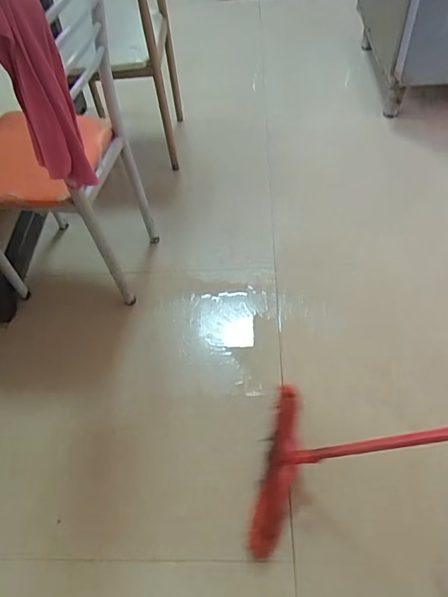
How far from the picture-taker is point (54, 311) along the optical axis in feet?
4.64

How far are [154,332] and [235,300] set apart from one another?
262 millimetres

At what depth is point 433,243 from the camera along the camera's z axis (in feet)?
5.14

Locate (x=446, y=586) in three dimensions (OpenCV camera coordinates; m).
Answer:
(0.441, 0.571, 0.893)

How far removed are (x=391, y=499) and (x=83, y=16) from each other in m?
1.23

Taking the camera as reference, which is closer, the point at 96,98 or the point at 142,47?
the point at 142,47

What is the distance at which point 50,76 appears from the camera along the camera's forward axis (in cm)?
77.5

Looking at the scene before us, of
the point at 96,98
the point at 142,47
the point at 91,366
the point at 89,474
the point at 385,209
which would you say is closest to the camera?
the point at 89,474

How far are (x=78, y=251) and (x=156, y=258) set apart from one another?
0.30 meters

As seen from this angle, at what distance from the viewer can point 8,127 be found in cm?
128.7

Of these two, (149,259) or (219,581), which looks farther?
(149,259)

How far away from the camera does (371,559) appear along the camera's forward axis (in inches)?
36.54

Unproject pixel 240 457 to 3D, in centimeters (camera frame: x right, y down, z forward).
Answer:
(4.0, 38.0, 108.1)

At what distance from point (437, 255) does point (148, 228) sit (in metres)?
0.97

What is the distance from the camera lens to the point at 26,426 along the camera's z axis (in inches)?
44.40

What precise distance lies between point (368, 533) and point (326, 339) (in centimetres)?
53.4

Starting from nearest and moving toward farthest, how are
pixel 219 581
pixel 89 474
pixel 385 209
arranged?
pixel 219 581
pixel 89 474
pixel 385 209

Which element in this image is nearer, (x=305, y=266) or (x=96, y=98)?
(x=305, y=266)

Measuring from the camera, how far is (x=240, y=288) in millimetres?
1411

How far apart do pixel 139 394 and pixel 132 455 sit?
0.16 m

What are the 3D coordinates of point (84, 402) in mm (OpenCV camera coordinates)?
(-362, 270, 1176)

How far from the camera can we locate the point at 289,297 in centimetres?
135.5

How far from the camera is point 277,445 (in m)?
1.03
